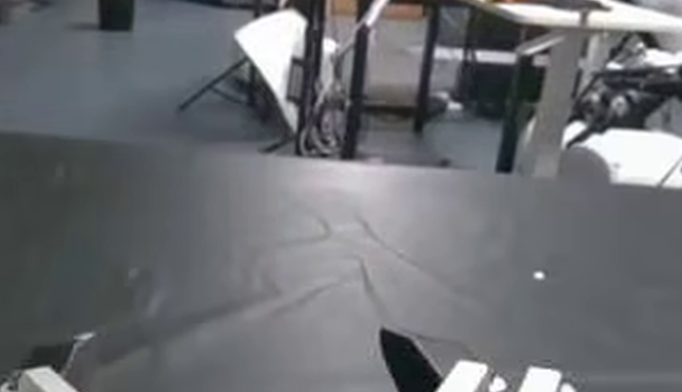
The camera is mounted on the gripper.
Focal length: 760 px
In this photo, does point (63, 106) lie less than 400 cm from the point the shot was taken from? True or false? True
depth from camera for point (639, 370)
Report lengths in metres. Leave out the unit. 0.401
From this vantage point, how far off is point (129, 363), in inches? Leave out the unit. 13.5
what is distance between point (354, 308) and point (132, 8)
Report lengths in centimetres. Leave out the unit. 520.2
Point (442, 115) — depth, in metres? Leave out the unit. 3.791
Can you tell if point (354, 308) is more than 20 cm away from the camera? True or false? True
